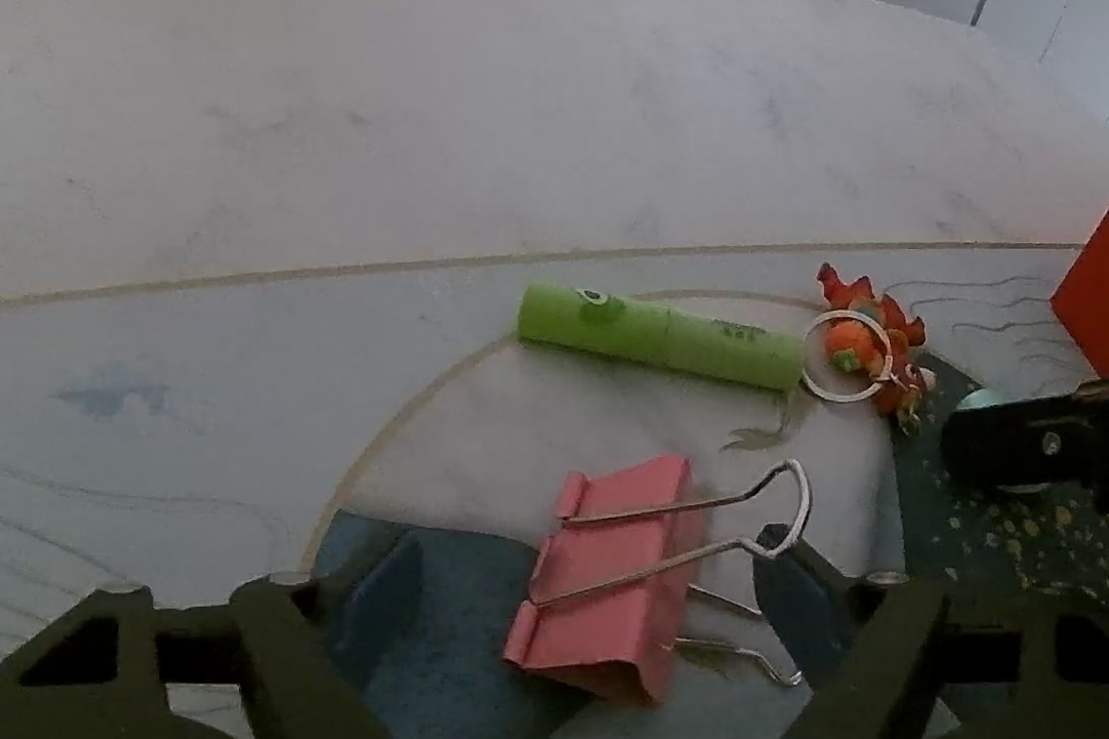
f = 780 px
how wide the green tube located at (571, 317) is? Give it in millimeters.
~16 mm.
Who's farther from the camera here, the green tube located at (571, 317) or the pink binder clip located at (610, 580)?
The green tube.
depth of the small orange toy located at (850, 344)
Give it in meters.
~0.218 m.
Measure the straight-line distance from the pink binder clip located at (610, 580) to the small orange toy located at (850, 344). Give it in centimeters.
~11.2 cm.
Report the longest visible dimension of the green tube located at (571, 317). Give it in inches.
~3.1 in.
